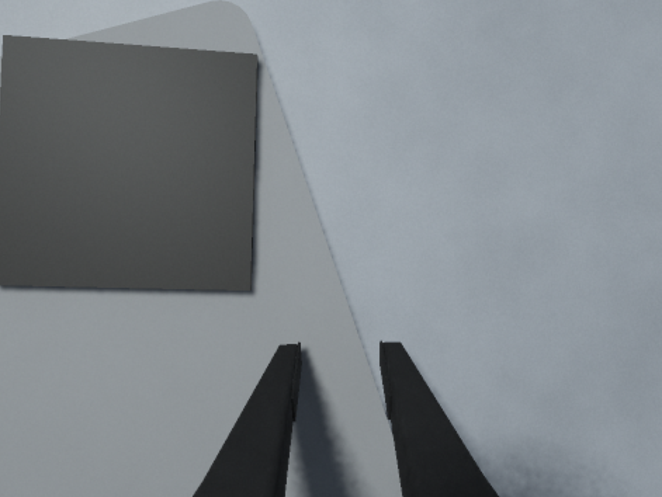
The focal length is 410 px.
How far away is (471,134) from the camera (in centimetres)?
15.1

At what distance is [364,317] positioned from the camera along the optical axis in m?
0.14

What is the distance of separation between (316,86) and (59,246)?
0.325 feet

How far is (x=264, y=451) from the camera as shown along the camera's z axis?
8.9cm

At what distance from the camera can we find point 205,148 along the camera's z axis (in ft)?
0.45

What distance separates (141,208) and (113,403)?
63 mm

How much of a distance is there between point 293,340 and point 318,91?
0.283ft

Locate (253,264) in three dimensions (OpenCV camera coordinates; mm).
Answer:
(-26, 6, 138)

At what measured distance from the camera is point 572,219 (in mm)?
151

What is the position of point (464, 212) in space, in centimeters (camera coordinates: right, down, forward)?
(4.8, -1.3, 14.8)

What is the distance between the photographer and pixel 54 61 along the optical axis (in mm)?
137

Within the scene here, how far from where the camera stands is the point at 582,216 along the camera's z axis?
15.1 centimetres

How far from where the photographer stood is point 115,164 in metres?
0.14

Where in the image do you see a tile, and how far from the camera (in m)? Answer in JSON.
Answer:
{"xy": [124, 166], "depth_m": 0.135}
